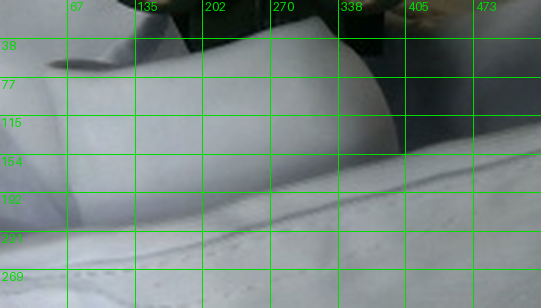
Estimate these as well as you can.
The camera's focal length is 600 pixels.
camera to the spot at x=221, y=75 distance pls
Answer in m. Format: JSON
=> {"answer_m": 0.068}
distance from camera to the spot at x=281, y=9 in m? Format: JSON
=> {"answer_m": 0.077}
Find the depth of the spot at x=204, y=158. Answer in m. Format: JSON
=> {"answer_m": 0.069}
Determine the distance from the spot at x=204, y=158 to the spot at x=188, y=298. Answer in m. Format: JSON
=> {"answer_m": 0.015}
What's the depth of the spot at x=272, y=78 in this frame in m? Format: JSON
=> {"answer_m": 0.068}
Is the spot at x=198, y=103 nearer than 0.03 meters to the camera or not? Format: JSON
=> {"answer": false}
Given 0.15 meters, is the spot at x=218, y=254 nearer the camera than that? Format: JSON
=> {"answer": true}
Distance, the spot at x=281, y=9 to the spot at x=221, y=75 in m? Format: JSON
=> {"answer_m": 0.015}
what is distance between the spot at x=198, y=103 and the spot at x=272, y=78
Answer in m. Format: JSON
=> {"answer_m": 0.009}
